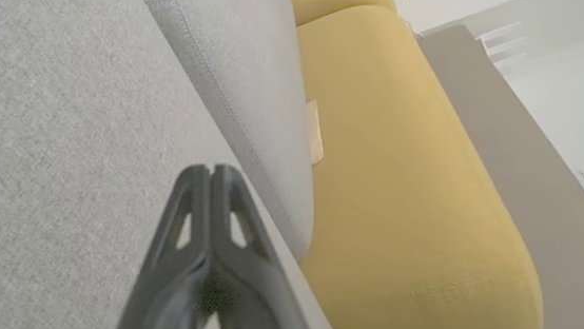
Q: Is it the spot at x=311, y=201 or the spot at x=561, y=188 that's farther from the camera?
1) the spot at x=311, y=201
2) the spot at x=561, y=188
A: 2
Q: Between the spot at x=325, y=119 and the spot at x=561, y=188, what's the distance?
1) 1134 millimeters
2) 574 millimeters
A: 2
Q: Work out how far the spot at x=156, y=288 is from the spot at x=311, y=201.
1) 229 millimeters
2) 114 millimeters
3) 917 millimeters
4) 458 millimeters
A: 3
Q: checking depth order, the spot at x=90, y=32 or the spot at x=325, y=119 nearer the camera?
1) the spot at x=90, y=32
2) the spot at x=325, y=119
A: 1
